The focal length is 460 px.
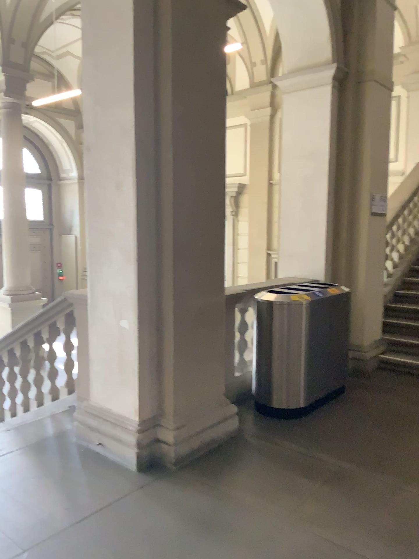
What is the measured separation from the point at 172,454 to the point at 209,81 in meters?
2.52

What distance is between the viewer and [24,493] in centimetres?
270

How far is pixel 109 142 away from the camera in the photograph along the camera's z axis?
305 centimetres

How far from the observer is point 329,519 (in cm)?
247

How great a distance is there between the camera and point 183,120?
10.0ft

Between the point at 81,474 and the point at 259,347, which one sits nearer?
the point at 81,474

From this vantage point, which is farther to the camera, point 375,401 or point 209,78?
point 375,401

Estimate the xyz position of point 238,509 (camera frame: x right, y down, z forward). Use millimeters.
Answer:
(162, 1305, 2570)

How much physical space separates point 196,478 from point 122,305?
1190 mm

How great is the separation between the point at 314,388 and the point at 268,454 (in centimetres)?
95

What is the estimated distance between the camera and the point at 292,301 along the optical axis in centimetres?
369

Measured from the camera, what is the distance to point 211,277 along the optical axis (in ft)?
10.7

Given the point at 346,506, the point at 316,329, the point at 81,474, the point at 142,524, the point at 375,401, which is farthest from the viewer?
the point at 375,401

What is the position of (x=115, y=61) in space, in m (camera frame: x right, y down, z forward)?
(-0.59, -1.35, 2.95)

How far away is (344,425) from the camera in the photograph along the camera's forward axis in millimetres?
3676

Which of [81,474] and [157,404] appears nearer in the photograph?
[81,474]

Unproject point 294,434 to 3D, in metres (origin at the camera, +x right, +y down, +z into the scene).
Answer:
(0.65, 1.22, 3.51)

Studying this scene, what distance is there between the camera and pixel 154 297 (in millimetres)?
3111

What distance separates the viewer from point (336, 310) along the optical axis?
409cm

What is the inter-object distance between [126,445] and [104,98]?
7.50ft

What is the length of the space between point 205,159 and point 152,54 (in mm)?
734

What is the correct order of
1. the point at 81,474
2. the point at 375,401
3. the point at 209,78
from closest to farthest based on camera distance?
the point at 81,474 → the point at 209,78 → the point at 375,401

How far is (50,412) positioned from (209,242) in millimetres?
2045
